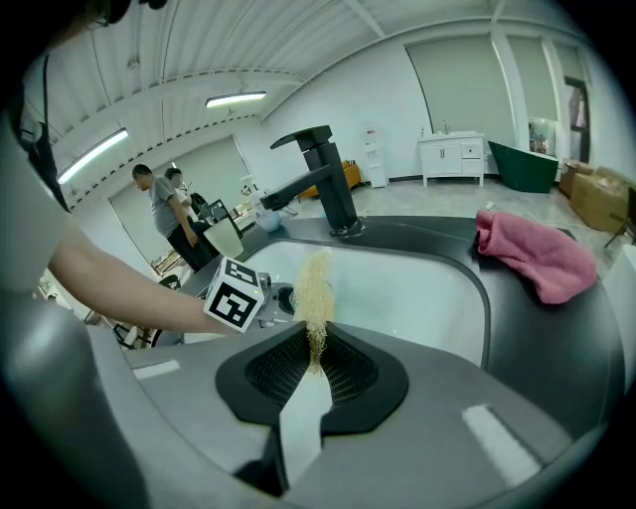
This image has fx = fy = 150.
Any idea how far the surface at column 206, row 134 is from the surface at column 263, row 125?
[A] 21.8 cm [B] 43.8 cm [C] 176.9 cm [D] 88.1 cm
[C] 176.9 cm

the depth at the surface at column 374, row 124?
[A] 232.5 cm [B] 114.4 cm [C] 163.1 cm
[A] 232.5 cm

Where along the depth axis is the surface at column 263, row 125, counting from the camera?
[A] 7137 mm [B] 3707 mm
[B] 3707 mm

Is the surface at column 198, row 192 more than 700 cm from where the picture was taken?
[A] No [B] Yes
[A] No

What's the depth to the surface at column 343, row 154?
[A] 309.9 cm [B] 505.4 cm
[A] 309.9 cm

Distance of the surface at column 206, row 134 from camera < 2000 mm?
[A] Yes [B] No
[B] No

